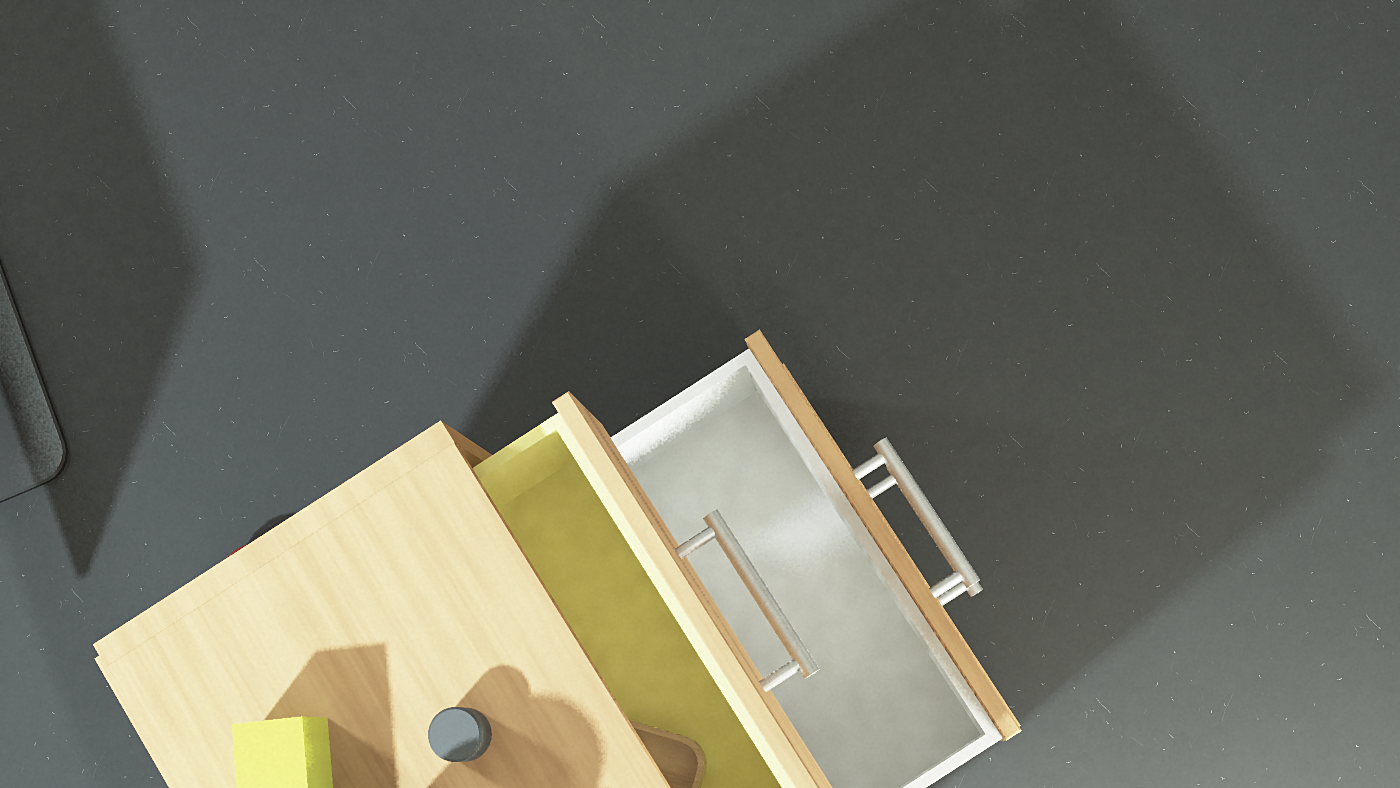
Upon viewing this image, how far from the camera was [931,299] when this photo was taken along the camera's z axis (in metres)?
1.903

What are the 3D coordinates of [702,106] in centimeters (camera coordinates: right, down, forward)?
(0.2, -23.8, 194.4)

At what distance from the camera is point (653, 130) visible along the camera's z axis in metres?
1.945

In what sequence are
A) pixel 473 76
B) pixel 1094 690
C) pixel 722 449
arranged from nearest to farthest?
1. pixel 722 449
2. pixel 1094 690
3. pixel 473 76

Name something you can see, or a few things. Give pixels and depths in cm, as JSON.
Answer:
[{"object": "cylinder", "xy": [459, 734], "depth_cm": 132.6}]

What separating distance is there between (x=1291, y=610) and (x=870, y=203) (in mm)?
465

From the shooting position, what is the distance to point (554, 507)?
1544mm

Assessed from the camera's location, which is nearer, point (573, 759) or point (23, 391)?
point (573, 759)

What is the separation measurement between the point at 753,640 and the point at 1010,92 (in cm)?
52.9

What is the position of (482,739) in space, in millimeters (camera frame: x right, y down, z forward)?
(-123, 195, 1329)

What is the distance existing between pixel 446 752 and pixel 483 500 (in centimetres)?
15.0

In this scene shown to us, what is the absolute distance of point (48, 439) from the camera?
1943mm

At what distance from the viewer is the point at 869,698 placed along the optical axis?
5.495 feet

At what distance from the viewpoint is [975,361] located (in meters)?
1.892

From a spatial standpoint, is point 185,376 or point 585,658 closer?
point 585,658

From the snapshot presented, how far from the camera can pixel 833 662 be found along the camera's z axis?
5.515 ft

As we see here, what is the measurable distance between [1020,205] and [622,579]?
55.8cm

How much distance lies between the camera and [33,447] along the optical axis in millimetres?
1944
